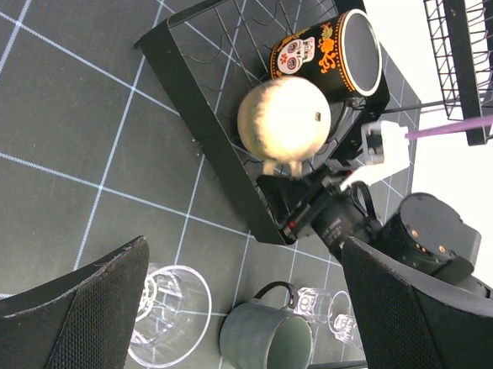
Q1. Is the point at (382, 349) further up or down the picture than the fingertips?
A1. The point at (382, 349) is further down in the picture.

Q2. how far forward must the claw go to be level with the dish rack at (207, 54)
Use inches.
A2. 13 inches from the fingertips.

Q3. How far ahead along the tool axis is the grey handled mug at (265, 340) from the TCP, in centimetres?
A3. Estimated 3 centimetres.

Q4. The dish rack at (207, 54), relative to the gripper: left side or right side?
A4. Going by the photo, left.

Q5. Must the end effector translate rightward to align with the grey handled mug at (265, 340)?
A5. yes

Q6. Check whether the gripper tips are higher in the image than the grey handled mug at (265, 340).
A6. Yes.

